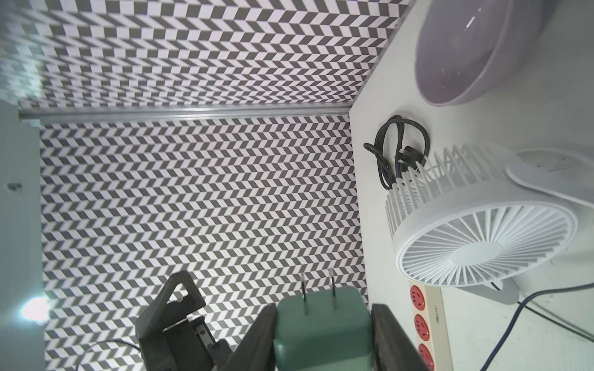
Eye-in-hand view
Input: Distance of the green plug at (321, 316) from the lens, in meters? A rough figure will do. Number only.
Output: 0.09
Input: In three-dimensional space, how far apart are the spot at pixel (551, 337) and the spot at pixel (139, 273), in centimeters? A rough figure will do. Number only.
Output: 84
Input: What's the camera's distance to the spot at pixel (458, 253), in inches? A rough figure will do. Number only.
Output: 7
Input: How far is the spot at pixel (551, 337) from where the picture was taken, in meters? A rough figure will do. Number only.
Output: 0.19
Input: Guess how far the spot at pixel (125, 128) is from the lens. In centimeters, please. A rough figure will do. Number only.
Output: 61
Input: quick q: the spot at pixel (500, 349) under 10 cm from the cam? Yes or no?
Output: No
